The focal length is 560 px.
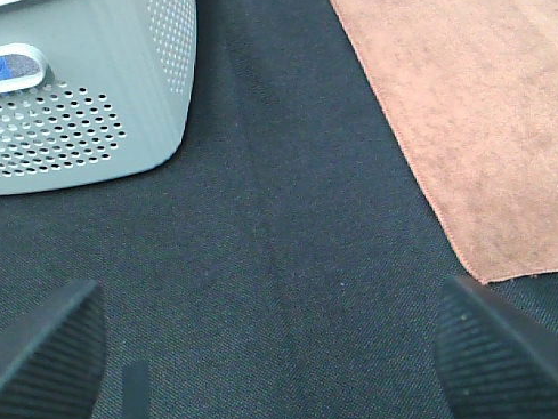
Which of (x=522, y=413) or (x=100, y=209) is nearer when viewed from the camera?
(x=522, y=413)

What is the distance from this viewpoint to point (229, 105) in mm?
510

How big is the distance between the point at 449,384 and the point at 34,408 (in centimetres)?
7.7

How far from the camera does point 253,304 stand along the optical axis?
1.287 feet

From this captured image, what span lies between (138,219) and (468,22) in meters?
0.361

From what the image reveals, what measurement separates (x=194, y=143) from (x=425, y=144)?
0.639ft

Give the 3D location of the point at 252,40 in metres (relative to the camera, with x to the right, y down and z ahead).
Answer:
(-0.027, -0.171, 0.560)

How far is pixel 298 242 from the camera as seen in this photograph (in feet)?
1.366

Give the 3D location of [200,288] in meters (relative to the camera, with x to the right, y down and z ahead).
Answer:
(-0.056, 0.056, 0.404)

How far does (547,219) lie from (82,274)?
13.35 inches

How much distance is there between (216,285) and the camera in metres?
0.404

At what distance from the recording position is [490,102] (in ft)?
1.560

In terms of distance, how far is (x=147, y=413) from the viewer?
0.358m

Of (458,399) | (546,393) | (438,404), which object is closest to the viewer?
(546,393)

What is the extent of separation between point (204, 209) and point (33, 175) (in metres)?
0.142

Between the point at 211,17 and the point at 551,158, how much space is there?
36.0 centimetres

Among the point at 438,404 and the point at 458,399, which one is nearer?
the point at 458,399

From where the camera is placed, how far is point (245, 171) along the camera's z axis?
18.20 inches

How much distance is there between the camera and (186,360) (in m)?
0.375

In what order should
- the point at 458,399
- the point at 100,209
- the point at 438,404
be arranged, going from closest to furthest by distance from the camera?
the point at 458,399 < the point at 438,404 < the point at 100,209

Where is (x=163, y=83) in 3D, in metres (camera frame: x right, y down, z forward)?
(-0.088, -0.096, 0.422)

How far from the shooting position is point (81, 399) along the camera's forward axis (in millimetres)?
109

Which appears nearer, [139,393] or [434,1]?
[139,393]
